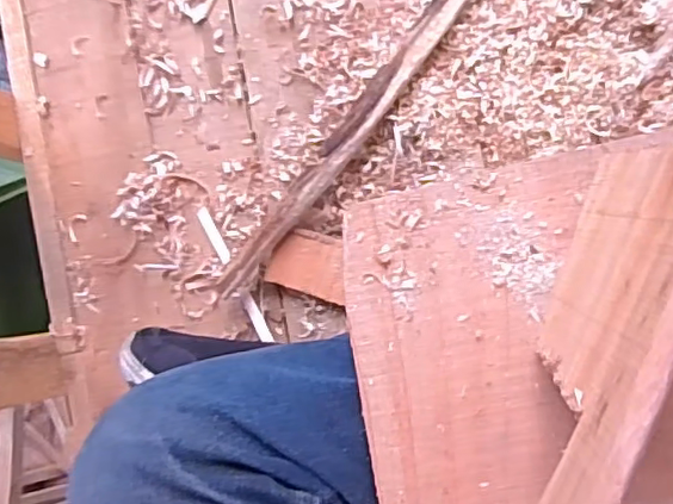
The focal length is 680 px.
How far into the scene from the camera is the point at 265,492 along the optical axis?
1.090 ft

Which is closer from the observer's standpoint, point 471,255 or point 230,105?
point 471,255

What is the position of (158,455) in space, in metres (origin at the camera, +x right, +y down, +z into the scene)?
(-0.080, 0.095, 0.338)

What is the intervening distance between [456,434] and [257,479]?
9.7 centimetres

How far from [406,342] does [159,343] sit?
21.3cm

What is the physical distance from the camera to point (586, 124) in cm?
48.4

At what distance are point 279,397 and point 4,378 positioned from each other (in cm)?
27.9

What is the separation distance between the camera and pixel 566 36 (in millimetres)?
491

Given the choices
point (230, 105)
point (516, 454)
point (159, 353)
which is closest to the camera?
point (516, 454)

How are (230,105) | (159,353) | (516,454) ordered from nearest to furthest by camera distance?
(516,454)
(159,353)
(230,105)

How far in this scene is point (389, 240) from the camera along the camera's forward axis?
34.2cm

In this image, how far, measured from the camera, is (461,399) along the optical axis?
12.78 inches

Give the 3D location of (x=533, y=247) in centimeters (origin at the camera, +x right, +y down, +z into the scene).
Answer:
(9.7, -0.2, 31.9)

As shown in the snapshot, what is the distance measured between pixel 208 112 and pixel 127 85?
68 mm

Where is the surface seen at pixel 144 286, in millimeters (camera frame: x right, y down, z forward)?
(-148, 28, 585)

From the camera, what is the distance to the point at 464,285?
0.329m

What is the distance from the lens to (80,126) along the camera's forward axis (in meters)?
0.600

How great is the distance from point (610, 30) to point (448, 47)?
0.406 ft

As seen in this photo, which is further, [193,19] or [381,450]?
[193,19]

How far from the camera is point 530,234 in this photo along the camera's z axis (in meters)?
0.321

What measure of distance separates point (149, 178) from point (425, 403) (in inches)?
13.48

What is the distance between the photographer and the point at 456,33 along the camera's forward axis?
511 millimetres

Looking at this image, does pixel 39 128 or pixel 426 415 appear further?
pixel 39 128
